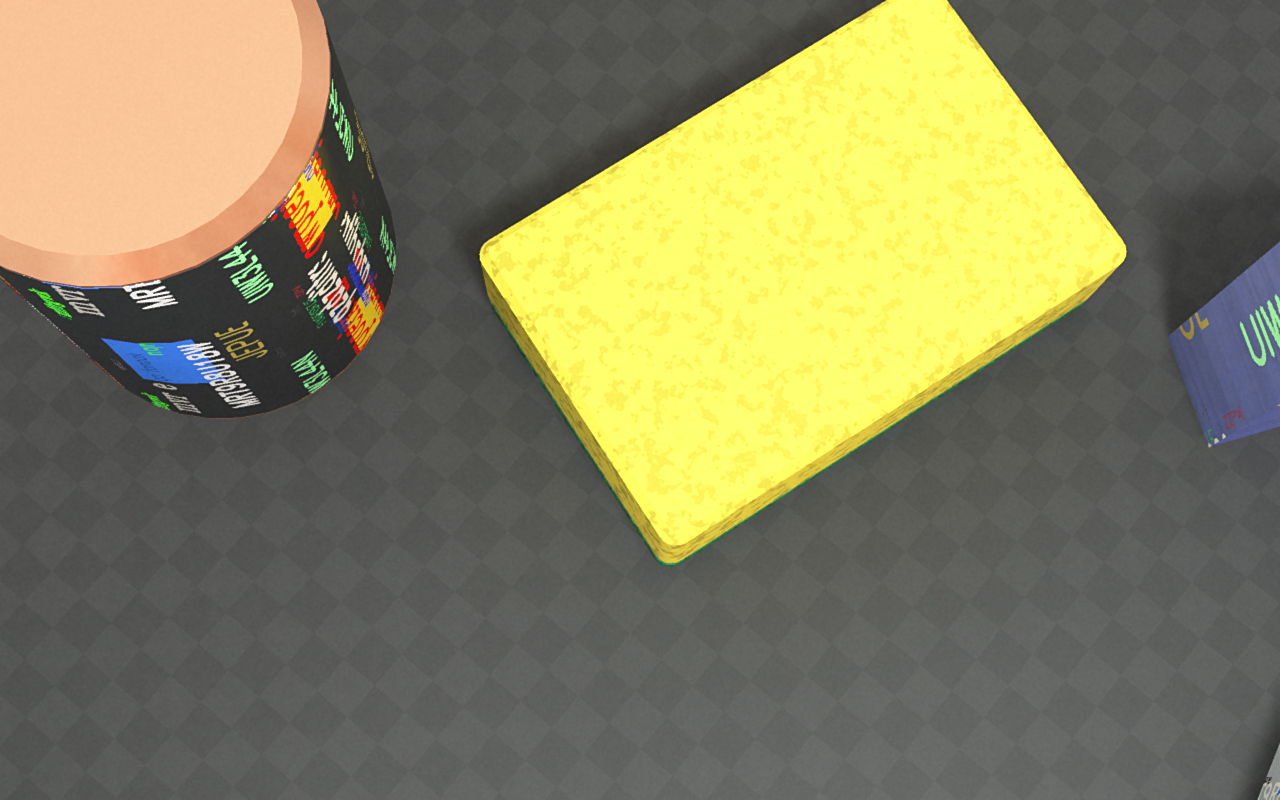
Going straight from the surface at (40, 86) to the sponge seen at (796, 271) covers 0.152 m.
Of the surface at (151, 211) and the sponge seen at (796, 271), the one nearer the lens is the surface at (151, 211).
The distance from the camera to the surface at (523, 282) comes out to 0.373 m.
